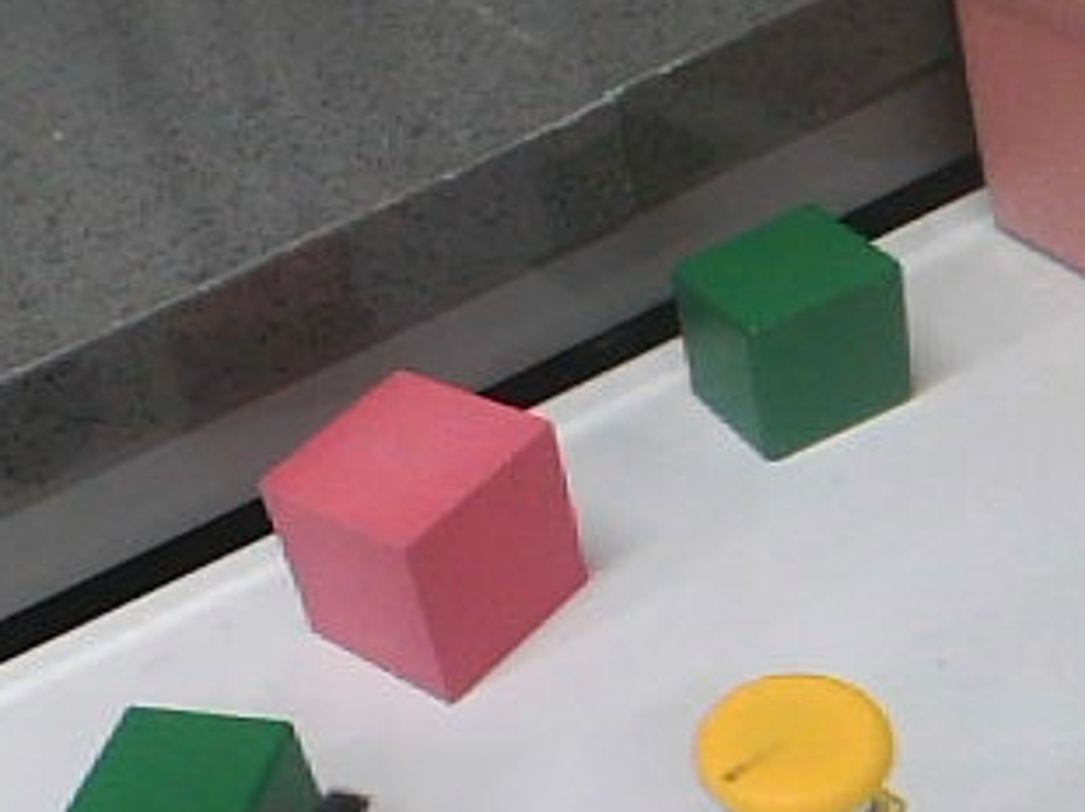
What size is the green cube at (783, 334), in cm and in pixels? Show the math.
Actual size: about 6.8 cm
Edges: (692, 376), (902, 281)
Apparent size = sqrt((902 - 692)^2 + (376 - 281)^2) = 230 px
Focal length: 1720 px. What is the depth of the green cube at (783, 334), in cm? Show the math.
Depth = focal length * actual size / apparent size = 1720 * 6.8 / 230 = 50.9 cm
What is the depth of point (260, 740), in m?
0.42
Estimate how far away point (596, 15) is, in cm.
56.3
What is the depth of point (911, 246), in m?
0.58
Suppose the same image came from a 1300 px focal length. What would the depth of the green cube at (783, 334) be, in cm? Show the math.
Depth = focal length * actual size / apparent size = 1300 * 6.8 / 230 = 38.4 cm
